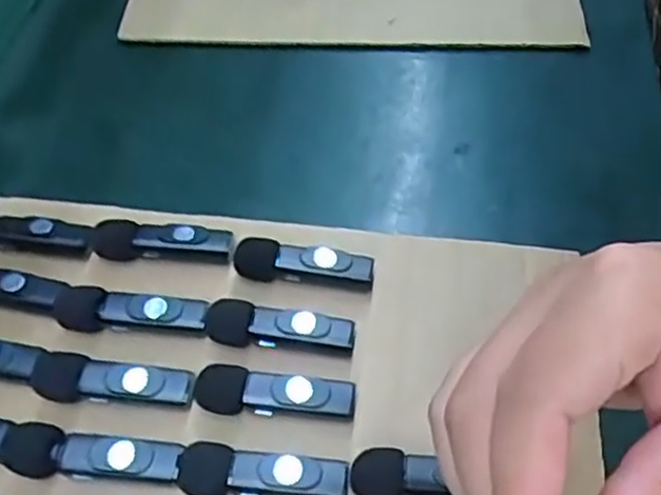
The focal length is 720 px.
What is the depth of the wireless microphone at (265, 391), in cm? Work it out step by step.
Edges: (194, 388), (355, 393)
Real size across the line of sight ≈ 6.6 cm
Size in pixels = √((355 − 194)² + (393 − 388)²) = 161 px
Distance from the camera = focal length × real size / size in pixels = 720 × 6.6 / 161 = 29.5 cm
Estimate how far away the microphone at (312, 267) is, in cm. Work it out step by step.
Edges: (233, 257), (373, 269)
Real size across the line of sight ≈ 6.6 cm
Size in pixels = √((373 − 233)² + (269 − 257)²) = 141 px
Distance from the camera = focal length × real size / size in pixels = 720 × 6.6 / 141 = 33.7 cm
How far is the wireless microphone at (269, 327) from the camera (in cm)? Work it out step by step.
Edges: (203, 320), (354, 335)
Real size across the line of sight ≈ 6.6 cm
Size in pixels = √((354 − 203)² + (335 − 320)²) = 152 px
Distance from the camera = focal length × real size / size in pixels = 720 × 6.6 / 152 = 31.3 cm
